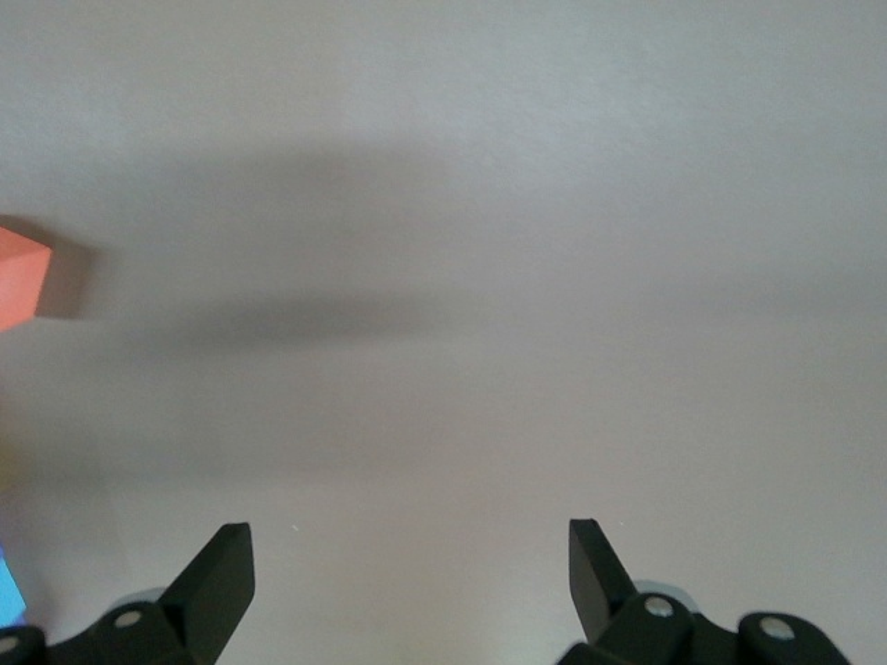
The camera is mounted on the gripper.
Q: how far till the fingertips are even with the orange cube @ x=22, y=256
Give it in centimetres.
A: 22.8
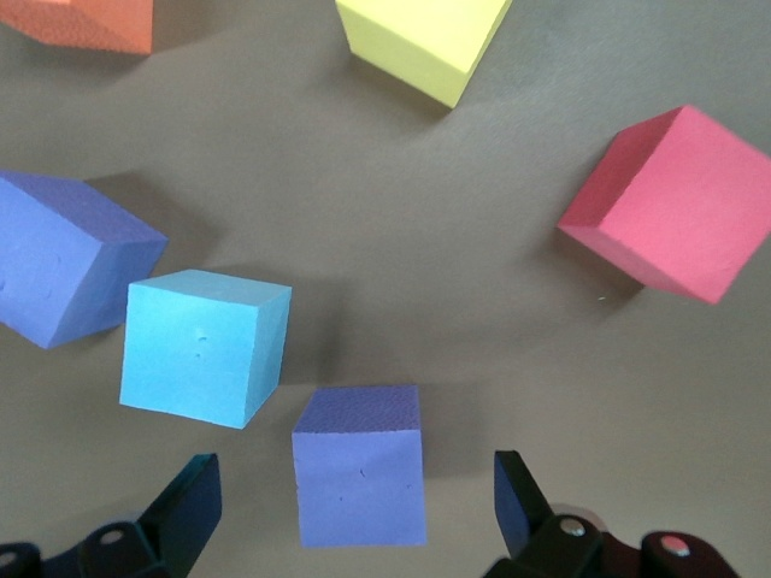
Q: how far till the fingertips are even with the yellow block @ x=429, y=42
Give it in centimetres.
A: 4.0
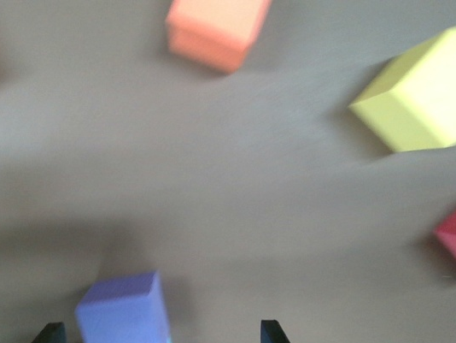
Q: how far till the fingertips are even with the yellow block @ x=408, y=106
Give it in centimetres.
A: 8.9
